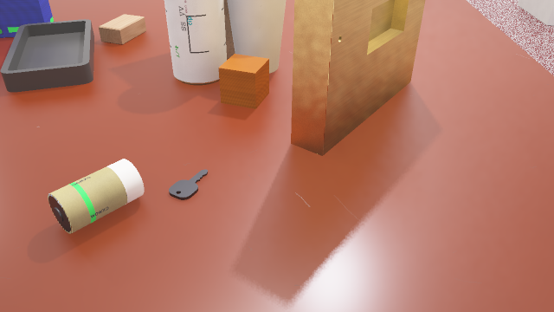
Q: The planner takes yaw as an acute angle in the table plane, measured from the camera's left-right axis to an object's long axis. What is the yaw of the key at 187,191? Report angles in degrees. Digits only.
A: 60
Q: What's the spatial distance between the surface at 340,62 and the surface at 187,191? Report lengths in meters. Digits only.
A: 0.168
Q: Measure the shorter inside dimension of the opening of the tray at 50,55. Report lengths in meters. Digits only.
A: 0.081
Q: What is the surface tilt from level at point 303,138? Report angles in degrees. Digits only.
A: 90
